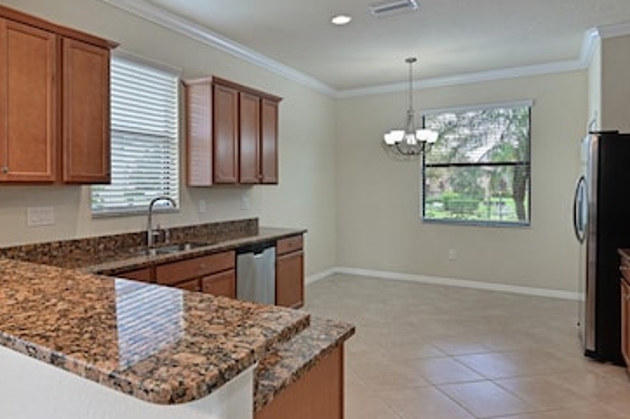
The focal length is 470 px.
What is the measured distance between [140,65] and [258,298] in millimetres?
2234

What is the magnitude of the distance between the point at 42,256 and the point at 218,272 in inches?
50.1

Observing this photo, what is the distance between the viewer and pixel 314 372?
1259mm

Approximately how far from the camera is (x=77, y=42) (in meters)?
2.68

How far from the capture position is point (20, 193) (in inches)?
106

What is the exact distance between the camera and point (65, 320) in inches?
35.8

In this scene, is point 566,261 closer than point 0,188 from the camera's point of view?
No

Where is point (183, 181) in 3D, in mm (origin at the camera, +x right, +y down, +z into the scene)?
(-1214, -258, 4115)

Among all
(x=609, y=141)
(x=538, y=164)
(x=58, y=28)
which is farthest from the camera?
(x=538, y=164)

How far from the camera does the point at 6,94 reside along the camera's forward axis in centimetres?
229

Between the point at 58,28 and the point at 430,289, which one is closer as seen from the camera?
the point at 58,28

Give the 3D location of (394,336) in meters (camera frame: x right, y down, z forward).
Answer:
(0.68, 1.15, 4.47)

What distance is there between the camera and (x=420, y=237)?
6795 millimetres

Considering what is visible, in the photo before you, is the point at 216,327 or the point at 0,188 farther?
the point at 0,188

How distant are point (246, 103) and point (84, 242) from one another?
2.08m

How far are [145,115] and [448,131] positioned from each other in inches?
171

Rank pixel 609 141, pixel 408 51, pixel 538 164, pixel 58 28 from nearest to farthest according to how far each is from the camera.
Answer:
pixel 58 28, pixel 609 141, pixel 408 51, pixel 538 164

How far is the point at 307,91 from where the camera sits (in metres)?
6.41

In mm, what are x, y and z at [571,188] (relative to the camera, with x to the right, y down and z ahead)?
(2965, -269, 5965)

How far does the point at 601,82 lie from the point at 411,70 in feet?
6.77

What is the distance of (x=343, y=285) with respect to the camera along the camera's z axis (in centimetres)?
647

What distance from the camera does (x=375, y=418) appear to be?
2930 millimetres

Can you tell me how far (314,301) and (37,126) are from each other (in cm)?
387
